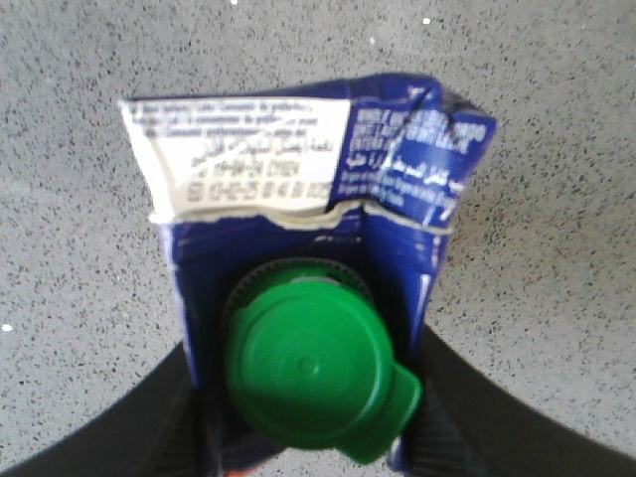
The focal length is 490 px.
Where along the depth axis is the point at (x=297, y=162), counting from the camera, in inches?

Around 3.4 in

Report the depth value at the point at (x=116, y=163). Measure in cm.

Around 29.0 cm

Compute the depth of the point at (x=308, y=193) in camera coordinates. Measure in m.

Around 0.090 m

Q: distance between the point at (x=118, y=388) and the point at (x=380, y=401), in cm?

Around 23.4 cm

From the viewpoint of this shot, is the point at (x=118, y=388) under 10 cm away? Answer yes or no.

No

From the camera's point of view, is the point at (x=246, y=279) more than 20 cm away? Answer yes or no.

No

